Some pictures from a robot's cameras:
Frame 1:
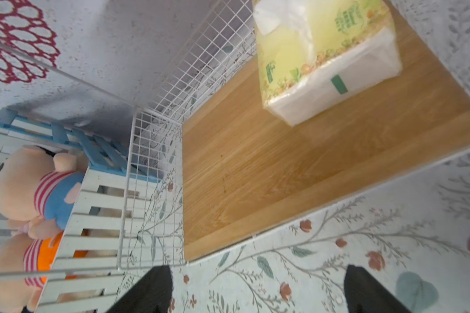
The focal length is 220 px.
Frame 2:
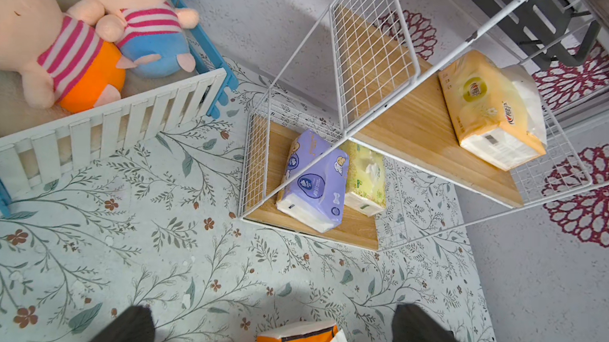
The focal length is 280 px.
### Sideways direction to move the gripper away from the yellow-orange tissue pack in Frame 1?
left

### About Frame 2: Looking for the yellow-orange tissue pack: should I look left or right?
right

